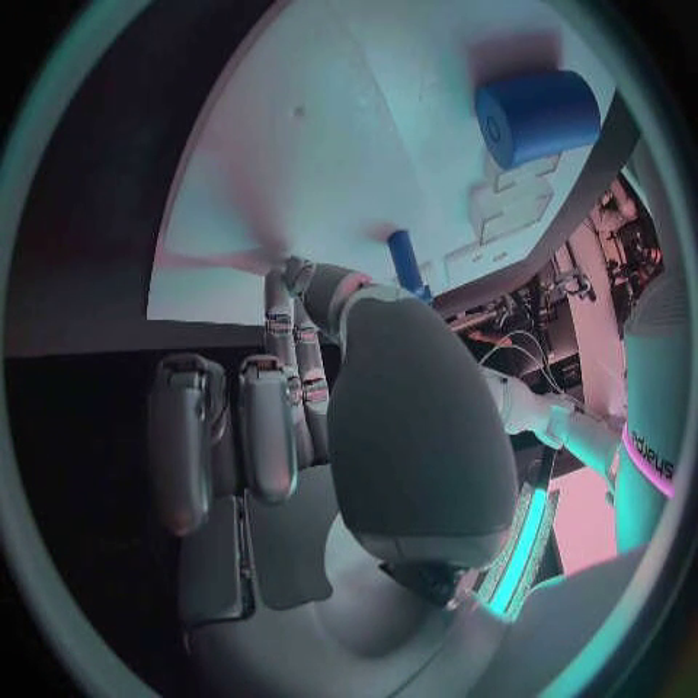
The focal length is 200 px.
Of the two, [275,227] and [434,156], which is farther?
[275,227]

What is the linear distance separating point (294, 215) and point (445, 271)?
203 millimetres

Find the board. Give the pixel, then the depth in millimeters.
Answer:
[291,162], 72 millimeters

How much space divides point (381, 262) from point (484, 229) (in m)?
0.095

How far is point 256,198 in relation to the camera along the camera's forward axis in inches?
3.26

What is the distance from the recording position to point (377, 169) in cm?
8.6

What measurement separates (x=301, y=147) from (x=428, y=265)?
178 millimetres

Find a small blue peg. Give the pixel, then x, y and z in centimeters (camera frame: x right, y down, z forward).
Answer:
(406,262), at (4.0, -4.4, 12.0)

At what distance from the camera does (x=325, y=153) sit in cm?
7.2

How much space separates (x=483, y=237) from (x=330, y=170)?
13.4 cm

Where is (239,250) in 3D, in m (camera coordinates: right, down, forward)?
(-0.068, -0.050, 0.111)

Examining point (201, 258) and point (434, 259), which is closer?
point (201, 258)

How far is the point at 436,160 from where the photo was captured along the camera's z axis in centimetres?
8.3

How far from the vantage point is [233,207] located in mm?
81

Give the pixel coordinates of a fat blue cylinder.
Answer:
(538, 118)

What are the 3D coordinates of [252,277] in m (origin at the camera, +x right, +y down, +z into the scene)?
(-0.073, -0.044, 0.142)

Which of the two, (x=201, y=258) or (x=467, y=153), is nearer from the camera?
(x=467, y=153)

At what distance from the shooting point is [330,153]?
7.3 cm

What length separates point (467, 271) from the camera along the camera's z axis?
0.237 m

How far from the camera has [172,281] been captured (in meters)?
0.107
